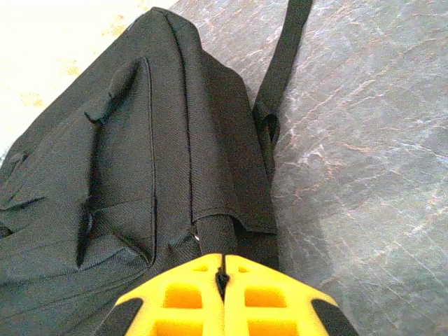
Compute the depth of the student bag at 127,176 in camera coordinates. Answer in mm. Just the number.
182
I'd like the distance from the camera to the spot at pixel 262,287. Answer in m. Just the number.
0.07
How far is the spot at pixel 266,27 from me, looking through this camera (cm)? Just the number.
32
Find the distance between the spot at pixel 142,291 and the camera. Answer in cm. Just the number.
7
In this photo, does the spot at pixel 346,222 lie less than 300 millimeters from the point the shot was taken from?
yes
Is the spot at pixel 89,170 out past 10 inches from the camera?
no
